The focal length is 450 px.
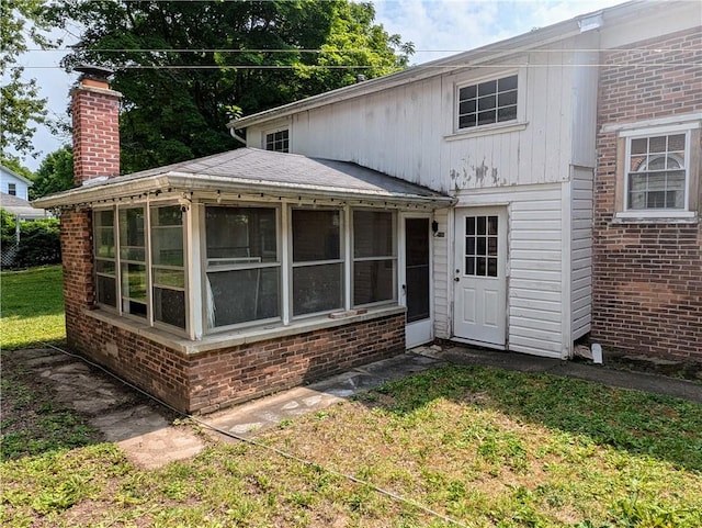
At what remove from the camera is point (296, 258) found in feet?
18.8

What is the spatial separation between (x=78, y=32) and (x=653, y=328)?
18085 mm

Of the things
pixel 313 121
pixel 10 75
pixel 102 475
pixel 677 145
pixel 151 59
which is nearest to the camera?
pixel 102 475

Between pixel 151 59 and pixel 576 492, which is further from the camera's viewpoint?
pixel 151 59

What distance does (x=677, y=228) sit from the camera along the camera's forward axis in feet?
20.7

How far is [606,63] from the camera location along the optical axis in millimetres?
6750

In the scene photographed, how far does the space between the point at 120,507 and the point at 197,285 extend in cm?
217

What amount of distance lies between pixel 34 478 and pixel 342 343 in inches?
144

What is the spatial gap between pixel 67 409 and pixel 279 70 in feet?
44.7

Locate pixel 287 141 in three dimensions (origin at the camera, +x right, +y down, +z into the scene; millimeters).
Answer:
(-1560, -3039, 11055)

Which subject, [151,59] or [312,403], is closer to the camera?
[312,403]

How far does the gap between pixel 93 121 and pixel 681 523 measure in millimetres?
8552

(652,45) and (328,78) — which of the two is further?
(328,78)

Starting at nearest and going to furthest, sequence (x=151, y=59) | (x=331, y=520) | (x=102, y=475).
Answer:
(x=331, y=520), (x=102, y=475), (x=151, y=59)

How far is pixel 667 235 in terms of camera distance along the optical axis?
6.41 metres

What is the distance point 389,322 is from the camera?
22.8ft

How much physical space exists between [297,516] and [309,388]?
8.49ft

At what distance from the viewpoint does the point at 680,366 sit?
6.19 metres

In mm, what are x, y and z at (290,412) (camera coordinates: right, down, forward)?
(-663, 1614, 4871)

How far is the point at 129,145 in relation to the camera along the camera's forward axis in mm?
15281

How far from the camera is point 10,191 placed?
123 ft

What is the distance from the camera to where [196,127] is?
1511 cm

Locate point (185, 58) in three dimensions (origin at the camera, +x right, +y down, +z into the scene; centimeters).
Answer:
(-569, -707, 1540)
